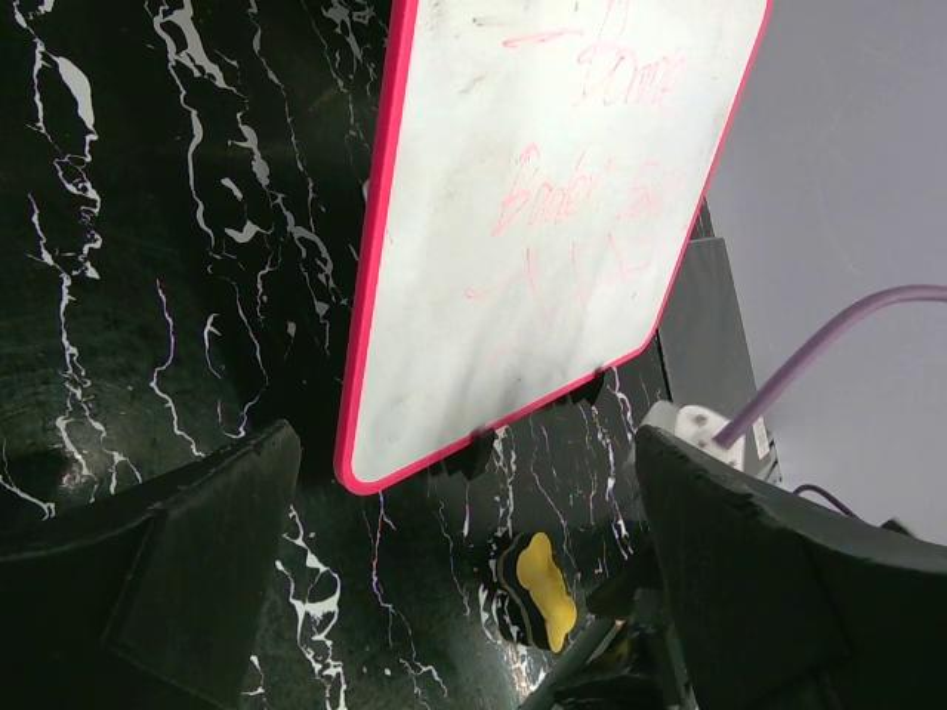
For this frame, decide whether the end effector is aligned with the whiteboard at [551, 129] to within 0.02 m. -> No.
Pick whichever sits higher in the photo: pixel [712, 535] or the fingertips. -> The fingertips.
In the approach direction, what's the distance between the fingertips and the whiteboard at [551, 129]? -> 15.6 cm.
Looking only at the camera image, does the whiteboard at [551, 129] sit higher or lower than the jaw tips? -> Higher.
